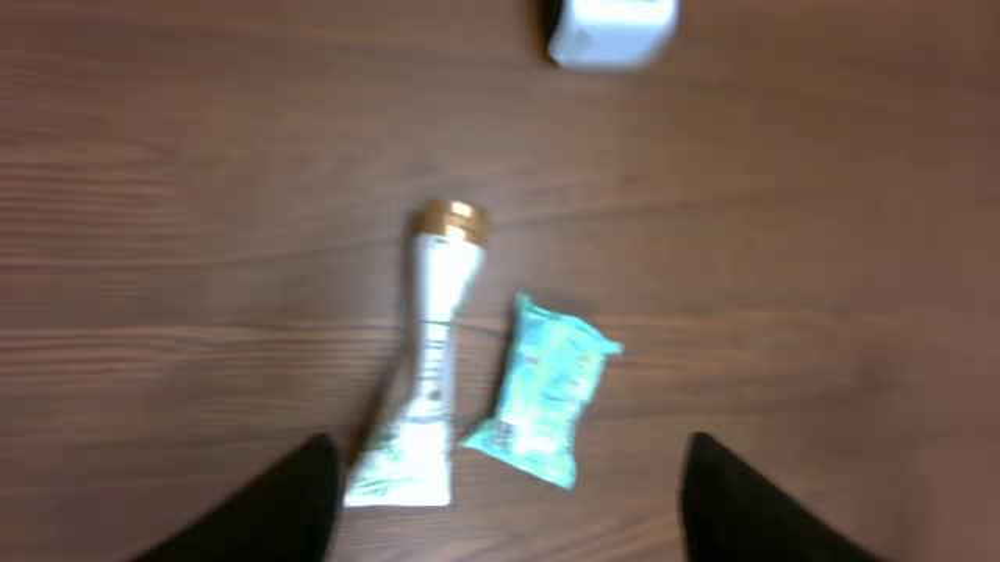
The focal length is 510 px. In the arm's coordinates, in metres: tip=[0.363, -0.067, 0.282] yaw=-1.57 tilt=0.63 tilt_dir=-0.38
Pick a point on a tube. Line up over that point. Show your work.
Tube: pixel (400, 476)
Going straight down, the gripper lands at: (395, 375)
Error right in the picture: about 0.004 m
Error up in the picture: about -0.064 m
Picture right, in the arm's axes = (cos(yaw), sin(yaw)) = (cos(-1.57), sin(-1.57)) = (0.001, -1.000)
Picture up, in the arm's axes = (-sin(yaw), cos(yaw)) = (1.000, 0.001)
Move = error right * picture right + error up * picture up = 0.004 * (0.001, -1.000) + (-0.064) * (1.000, 0.001) = (-0.064, -0.004) m
New position = tip + move = (0.363, -0.067) + (-0.064, -0.004) = (0.299, -0.071) m
Length of the move = sqrt((-0.064)^2 + (-0.004)^2) = 0.064 m
Lined up before moving (within 0.02 m)? 0.064 >= 0.02, so no
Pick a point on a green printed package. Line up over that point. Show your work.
Green printed package: pixel (560, 350)
Going straight down, the gripper lands at: (395, 375)
Error right in the picture: about 0.118 m
Error up in the picture: about 0.019 m
Picture right, in the arm's axes = (cos(yaw), sin(yaw)) = (cos(-1.57), sin(-1.57)) = (0.001, -1.000)
Picture up, in the arm's axes = (-sin(yaw), cos(yaw)) = (1.000, 0.001)
Move = error right * picture right + error up * picture up = 0.118 * (0.001, -1.000) + 0.019 * (1.000, 0.001) = (0.019, -0.118) m
New position = tip + move = (0.363, -0.067) + (0.019, -0.118) = (0.382, -0.185) m
Length of the move = sqrt(0.019^2 + (-0.118)^2) = 0.120 m
Lined up before moving (within 0.02 m)? 0.120 >= 0.02, so no
